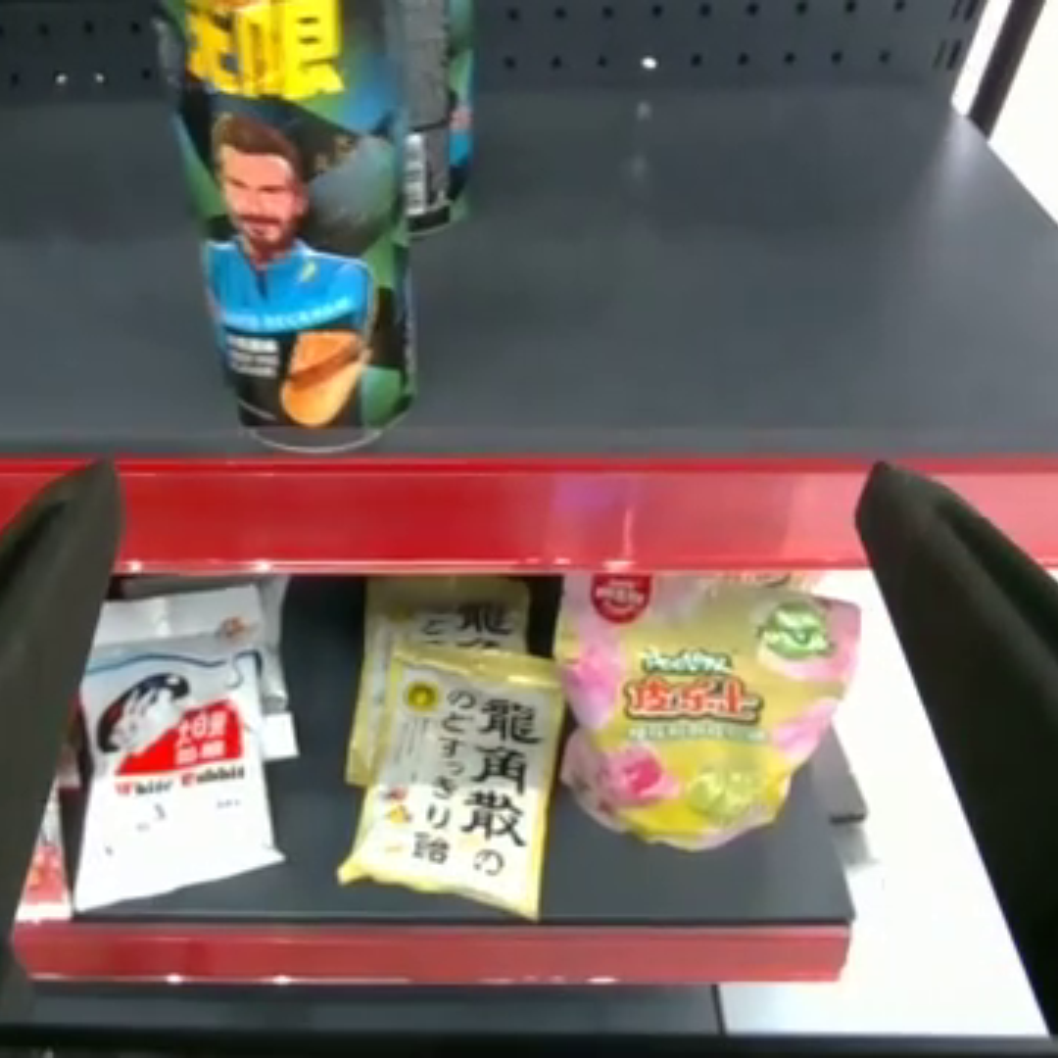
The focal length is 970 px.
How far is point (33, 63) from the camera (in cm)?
51.6
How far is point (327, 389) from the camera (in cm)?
29.5
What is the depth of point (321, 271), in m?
0.265
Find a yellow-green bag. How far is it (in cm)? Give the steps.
Pixel: (703, 706)
Opposite edges: (574, 712), (833, 712)
Size in the image = 833 − 574 = 259 px
True size ≈ 15.1 cm
Distance = focal length × true size / size in the image = 970 × 15.1 / 259 = 56.6 cm
